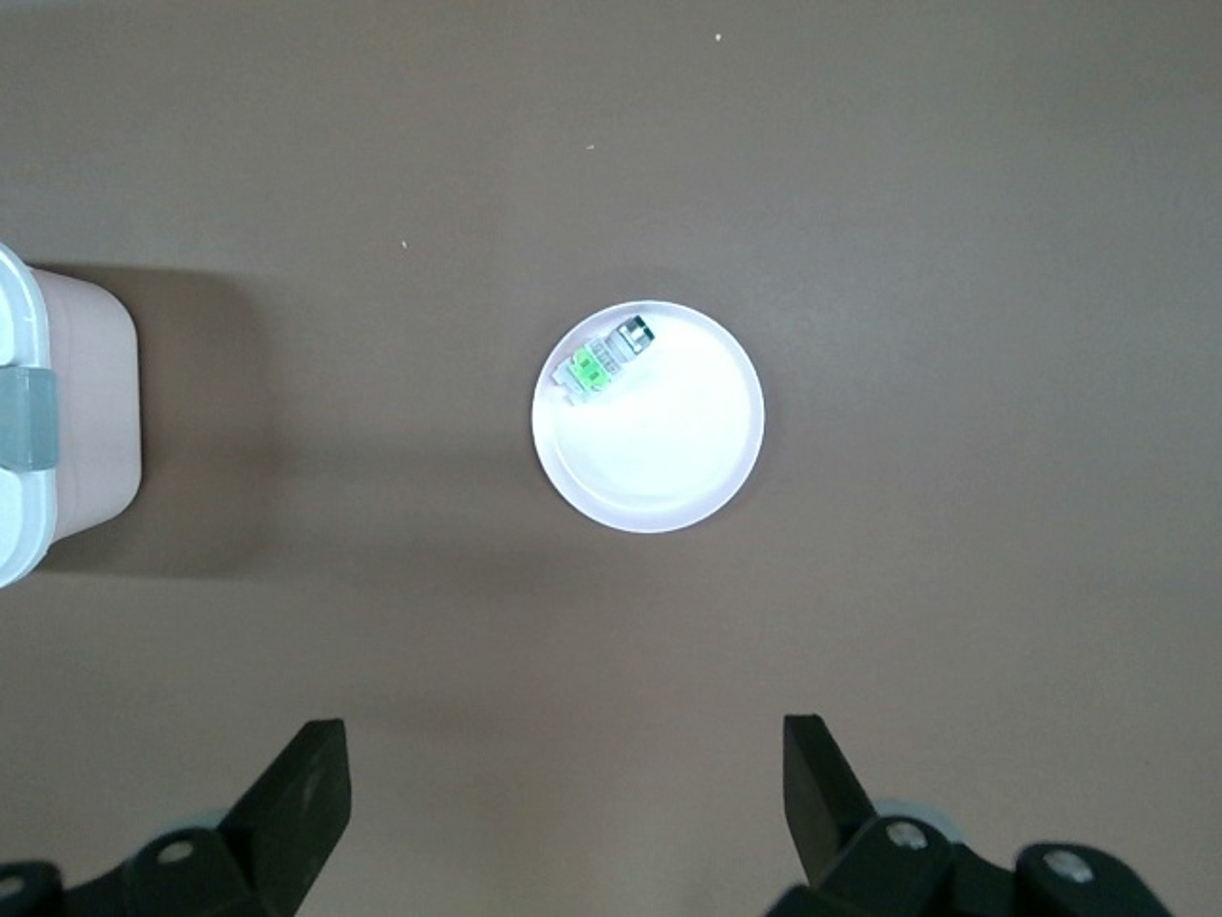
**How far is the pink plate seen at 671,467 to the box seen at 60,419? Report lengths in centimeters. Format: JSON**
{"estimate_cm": 43.6}

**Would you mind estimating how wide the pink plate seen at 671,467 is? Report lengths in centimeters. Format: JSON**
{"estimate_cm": 18.6}

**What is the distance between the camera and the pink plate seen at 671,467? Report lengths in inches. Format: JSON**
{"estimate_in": 23.8}

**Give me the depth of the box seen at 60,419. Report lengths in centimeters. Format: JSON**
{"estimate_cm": 49.4}

